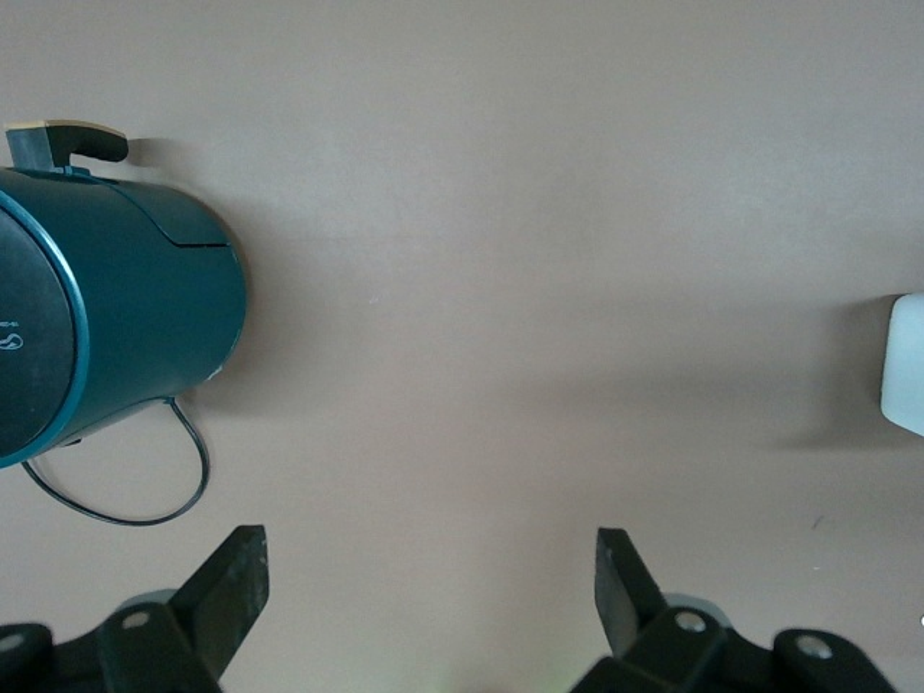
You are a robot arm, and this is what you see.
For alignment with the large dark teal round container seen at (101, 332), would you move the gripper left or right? left
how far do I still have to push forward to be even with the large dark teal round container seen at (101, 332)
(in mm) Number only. 211
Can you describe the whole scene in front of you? I'm looking at a plain, light greyish surface that is mostly empty. A teal cylindrical item with a handle and a thin loop of cord is cut off by the left edge, and a pale, rounded-cornered object just enters from the right edge. My two gripper fingers are spread apart at the bottom with nothing between them.
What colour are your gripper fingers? Black
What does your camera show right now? My camera shows a dark teal, rounded appliance with a handle on the left, a pale object partly in view on the right, and my black gripper fingers along the bottom.
